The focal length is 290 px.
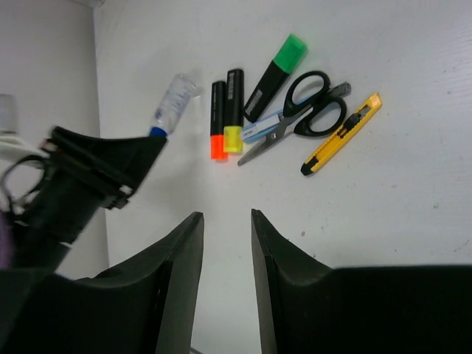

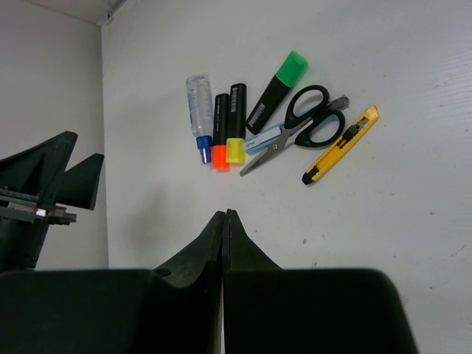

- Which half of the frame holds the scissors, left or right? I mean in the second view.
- Right.
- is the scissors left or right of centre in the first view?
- Right.
